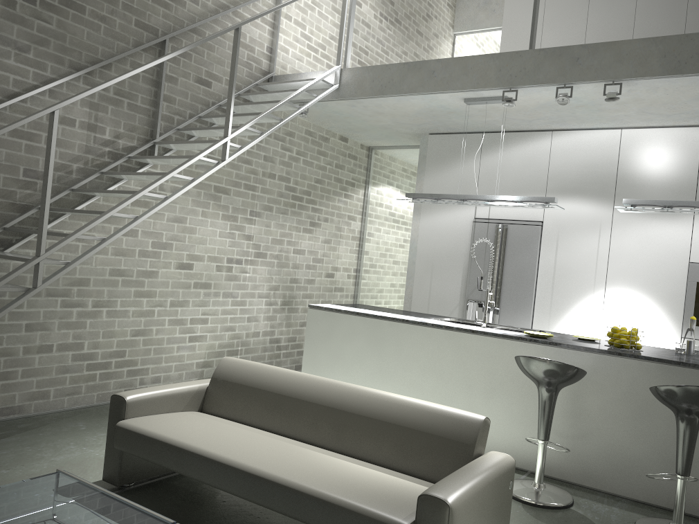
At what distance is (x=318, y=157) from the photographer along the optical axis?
742 cm

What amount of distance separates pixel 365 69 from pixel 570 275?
290 centimetres

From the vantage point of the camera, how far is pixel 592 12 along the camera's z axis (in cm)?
833

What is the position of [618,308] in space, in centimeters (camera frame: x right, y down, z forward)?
(262, 45, 599)

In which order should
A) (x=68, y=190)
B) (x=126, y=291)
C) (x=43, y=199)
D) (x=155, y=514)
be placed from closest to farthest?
(x=155, y=514) < (x=43, y=199) < (x=68, y=190) < (x=126, y=291)

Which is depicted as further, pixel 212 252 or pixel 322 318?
pixel 212 252

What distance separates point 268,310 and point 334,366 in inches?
65.9

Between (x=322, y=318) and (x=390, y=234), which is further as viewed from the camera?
(x=390, y=234)

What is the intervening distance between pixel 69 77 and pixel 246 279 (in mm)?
2687

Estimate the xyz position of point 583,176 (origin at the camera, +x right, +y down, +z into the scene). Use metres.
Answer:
(2.38, -0.87, 6.23)

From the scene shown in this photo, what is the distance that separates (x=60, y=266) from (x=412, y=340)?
284 centimetres

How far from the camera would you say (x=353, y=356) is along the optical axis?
5.35 meters

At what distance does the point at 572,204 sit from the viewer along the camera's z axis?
20.6 ft

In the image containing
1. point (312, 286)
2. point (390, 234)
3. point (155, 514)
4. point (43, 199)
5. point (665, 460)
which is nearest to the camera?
point (155, 514)

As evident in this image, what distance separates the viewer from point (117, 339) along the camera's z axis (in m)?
5.25

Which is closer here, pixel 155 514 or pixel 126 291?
pixel 155 514

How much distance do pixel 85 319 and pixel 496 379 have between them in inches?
130

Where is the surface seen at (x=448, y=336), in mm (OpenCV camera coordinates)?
(791, 590, 4889)

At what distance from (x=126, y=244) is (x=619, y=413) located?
4.06 m

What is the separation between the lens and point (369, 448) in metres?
3.22

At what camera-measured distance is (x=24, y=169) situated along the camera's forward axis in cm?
445

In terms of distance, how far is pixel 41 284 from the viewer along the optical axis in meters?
3.68

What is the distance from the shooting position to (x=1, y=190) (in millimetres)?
4328
